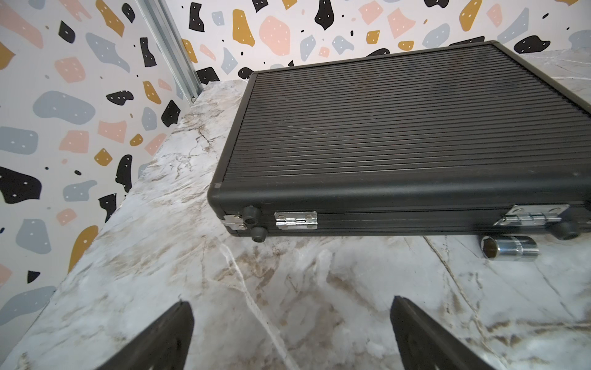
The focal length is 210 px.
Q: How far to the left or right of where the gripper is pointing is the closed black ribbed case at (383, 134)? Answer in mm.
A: right 76
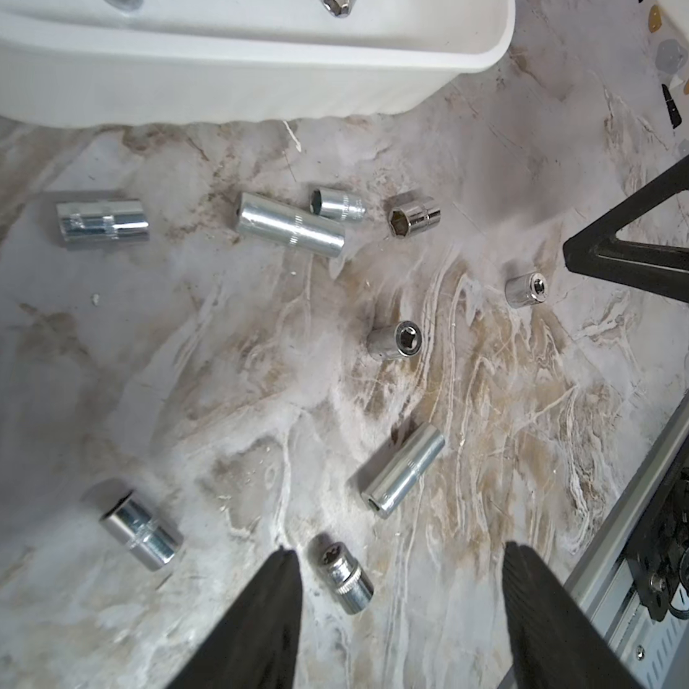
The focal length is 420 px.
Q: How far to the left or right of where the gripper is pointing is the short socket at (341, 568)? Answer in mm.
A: left 27
